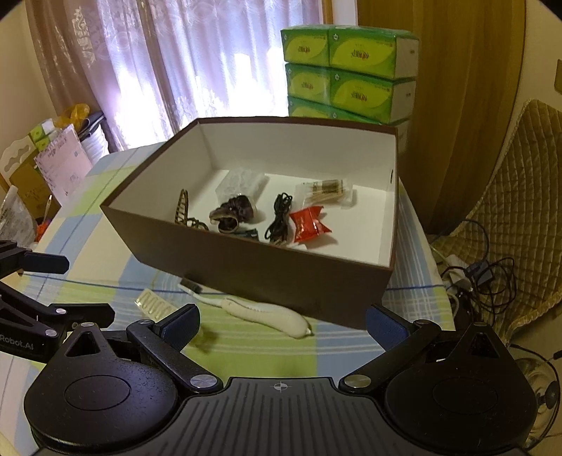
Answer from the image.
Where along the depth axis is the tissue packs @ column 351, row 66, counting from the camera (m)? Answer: 0.365 m
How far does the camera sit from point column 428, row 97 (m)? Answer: 0.508 m
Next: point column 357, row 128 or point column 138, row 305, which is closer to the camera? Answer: Point column 138, row 305
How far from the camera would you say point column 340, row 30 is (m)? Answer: 0.329 m
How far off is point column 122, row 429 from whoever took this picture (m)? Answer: 0.035 m
